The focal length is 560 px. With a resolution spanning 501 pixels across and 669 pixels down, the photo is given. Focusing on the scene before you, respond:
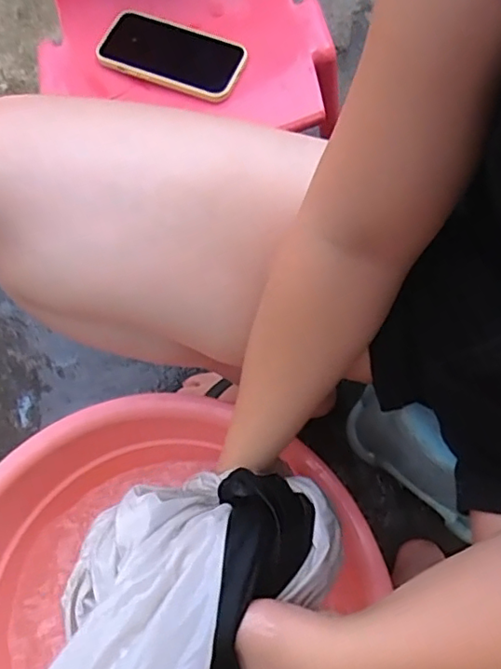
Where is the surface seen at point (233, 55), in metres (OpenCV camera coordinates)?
(-0.018, -0.298, 0.577)

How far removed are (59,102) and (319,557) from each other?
1.182ft

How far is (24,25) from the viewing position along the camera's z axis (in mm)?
903

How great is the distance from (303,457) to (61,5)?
0.52 metres

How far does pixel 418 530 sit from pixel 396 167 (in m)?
0.49

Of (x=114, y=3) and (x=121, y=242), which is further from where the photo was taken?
(x=114, y=3)

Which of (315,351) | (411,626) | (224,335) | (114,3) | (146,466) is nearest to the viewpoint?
(411,626)

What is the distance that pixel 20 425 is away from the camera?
0.74 meters

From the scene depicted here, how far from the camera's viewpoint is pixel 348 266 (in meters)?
0.34

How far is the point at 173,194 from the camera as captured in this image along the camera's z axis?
369 mm

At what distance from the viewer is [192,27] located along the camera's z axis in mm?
580

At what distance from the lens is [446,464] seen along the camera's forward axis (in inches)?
20.10

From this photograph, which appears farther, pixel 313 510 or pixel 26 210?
pixel 313 510

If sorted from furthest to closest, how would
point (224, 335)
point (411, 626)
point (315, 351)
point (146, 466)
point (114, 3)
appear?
point (146, 466) > point (114, 3) > point (224, 335) > point (315, 351) > point (411, 626)

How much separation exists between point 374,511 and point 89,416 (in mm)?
352

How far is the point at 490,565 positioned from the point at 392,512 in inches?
13.78

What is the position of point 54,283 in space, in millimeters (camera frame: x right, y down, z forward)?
(-131, -35, 377)

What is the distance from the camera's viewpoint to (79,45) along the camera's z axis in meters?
0.56

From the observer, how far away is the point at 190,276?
39.5 cm

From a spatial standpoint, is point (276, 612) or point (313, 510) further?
point (313, 510)

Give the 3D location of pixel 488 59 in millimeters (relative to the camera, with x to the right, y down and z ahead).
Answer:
(102, -118, 228)

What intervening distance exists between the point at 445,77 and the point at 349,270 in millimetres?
129

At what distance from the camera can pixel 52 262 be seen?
14.41 inches
